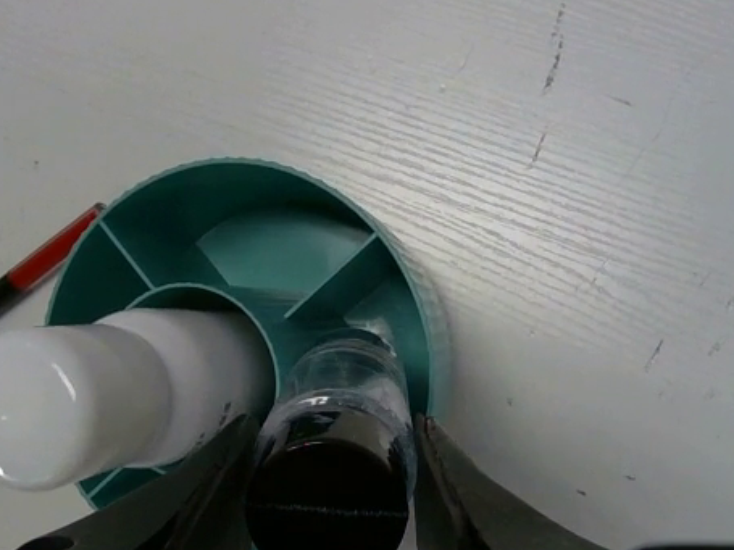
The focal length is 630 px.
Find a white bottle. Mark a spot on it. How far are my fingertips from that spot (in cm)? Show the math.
Where the fingertips would meet: pixel (338, 431), depth ≈ 14.9 cm
White bottle: pixel (62, 404), depth ≈ 12.9 cm
Forward = object depth − fingertip depth = 12.9 − 14.9 = -2.0 cm
Right of the fingertips ≈ -5.6 cm
Down from the fingertips ≈ -0.8 cm
Total distance = √(forward² + right² + down²) = √((-2.0)² + (-5.6)² + (-0.8)²) = 6.0 cm
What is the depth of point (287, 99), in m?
0.30
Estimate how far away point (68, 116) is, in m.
0.33
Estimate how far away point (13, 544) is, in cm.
36.1
